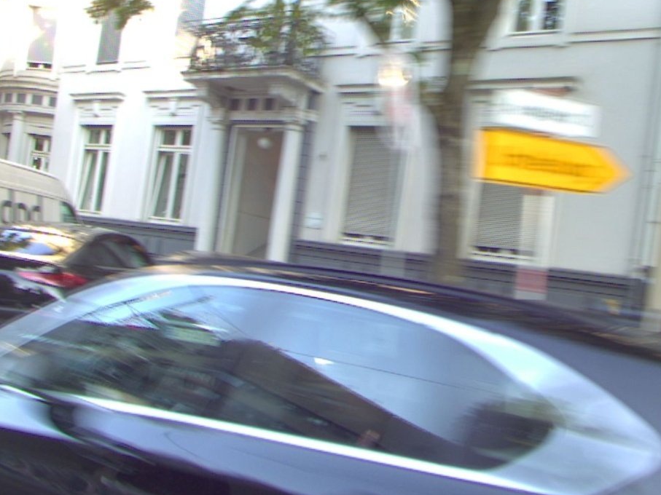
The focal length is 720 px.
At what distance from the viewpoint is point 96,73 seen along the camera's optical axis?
1898 centimetres

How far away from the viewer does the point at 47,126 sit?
21103 mm

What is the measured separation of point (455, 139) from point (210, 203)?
968cm

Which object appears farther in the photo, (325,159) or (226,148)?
(226,148)

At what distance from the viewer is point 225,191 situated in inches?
616

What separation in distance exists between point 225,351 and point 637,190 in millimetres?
8669

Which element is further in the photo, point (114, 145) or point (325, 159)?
point (114, 145)

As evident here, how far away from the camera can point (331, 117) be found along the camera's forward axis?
14.3 m

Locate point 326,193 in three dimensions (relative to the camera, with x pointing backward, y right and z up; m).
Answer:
(-14.20, -0.07, 1.00)

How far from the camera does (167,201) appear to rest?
17959mm

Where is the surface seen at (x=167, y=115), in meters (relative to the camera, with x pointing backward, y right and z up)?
(-17.18, -3.73, 2.93)

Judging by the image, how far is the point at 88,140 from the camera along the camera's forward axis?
63.2ft

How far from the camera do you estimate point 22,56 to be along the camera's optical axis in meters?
21.2

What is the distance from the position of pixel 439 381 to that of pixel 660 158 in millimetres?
8712

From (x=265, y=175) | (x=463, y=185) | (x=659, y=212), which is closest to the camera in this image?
(x=463, y=185)

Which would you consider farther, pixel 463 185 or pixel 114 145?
pixel 114 145

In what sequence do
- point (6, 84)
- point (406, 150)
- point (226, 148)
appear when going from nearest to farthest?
point (406, 150) < point (226, 148) < point (6, 84)

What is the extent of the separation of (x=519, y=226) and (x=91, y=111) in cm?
1188

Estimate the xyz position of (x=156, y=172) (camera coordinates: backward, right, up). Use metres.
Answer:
(-17.61, -4.11, 1.71)

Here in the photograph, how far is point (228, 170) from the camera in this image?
15642 mm

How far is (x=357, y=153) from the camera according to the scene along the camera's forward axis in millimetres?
14073

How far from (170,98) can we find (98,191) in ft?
11.7

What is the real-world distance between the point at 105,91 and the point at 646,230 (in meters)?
13.5
